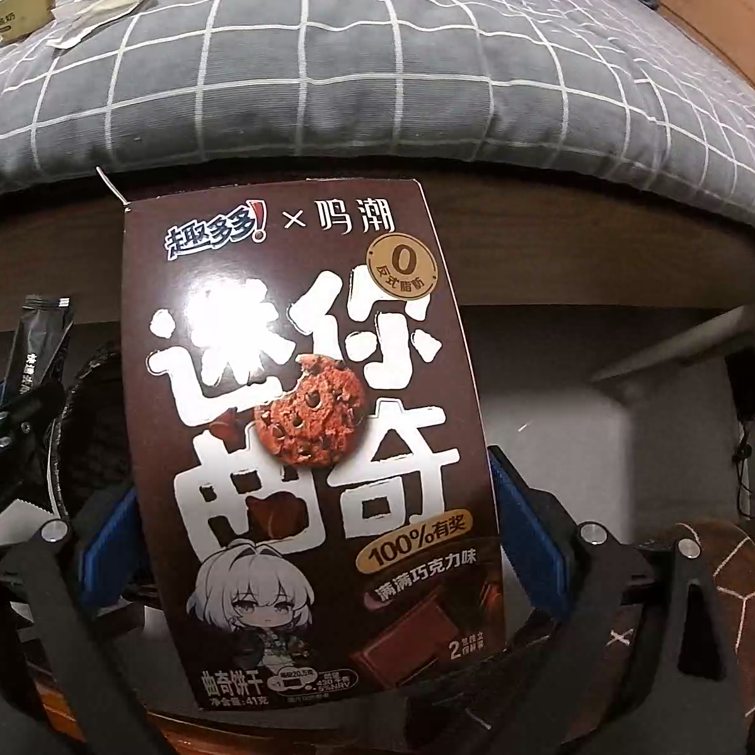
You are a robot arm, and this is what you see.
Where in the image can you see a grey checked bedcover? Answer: (382, 74)
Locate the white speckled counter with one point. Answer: The camera can't see the white speckled counter from here.
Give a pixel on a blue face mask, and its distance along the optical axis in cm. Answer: This image doesn't seem to have a blue face mask in it.
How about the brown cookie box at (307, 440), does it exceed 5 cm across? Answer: No
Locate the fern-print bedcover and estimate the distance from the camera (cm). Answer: I can't see the fern-print bedcover here.
